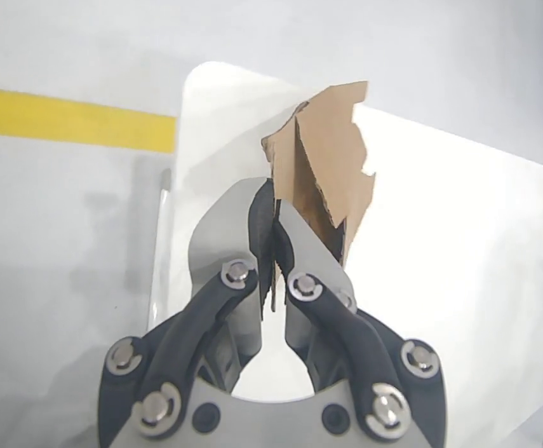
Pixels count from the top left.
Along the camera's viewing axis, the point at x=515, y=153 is 176.0 cm out.
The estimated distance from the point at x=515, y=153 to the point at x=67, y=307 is 231.8 cm.
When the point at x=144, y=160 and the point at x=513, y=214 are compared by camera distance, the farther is the point at x=144, y=160.
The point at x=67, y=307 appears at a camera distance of 73.2 cm.
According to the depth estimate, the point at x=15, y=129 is 64.9 cm from the camera.
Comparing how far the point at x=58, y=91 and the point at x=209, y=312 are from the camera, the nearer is the point at x=209, y=312.
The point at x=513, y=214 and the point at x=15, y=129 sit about 103.9 cm from each other.
